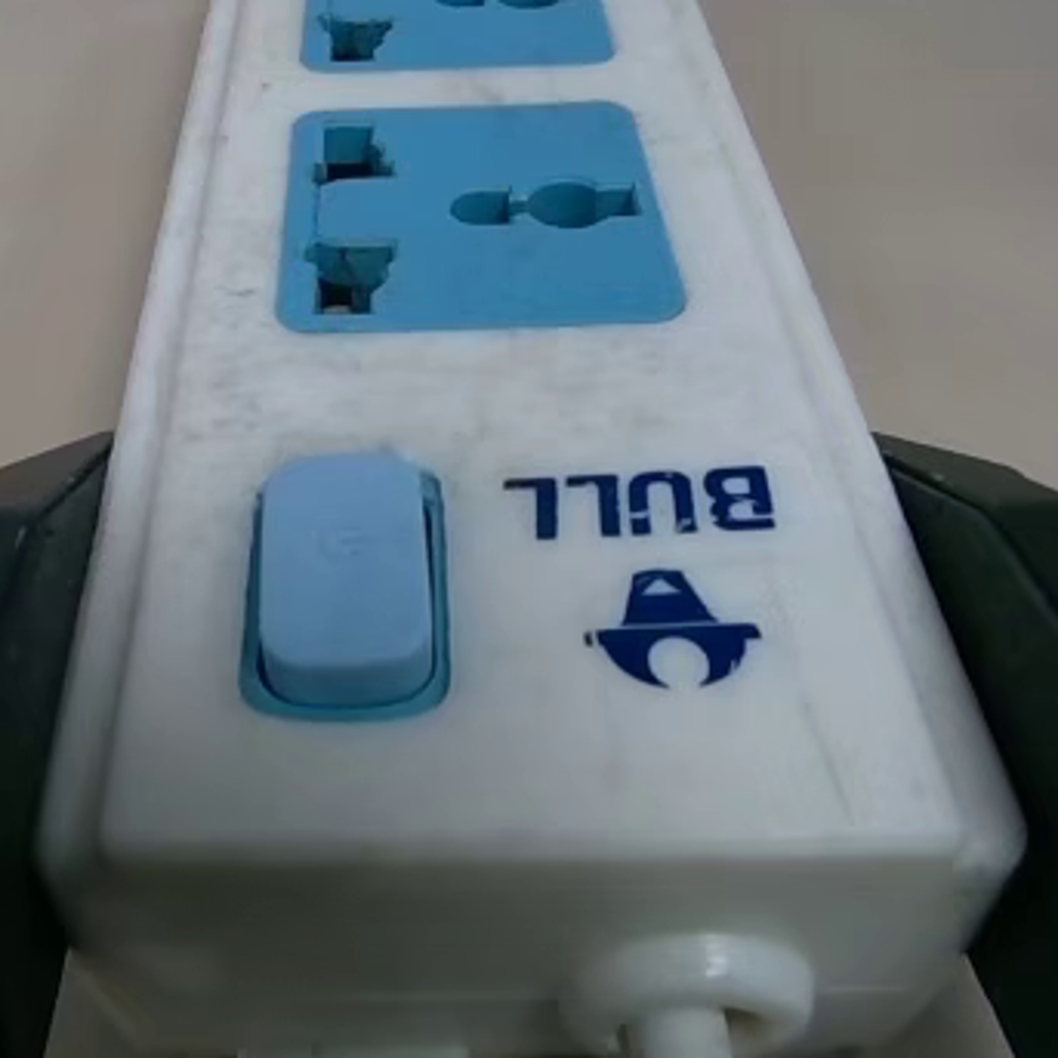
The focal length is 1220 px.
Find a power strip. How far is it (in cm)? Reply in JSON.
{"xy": [522, 707], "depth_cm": 7.0}
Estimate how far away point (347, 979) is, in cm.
7.3
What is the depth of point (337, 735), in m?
0.070
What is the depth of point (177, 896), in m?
0.067
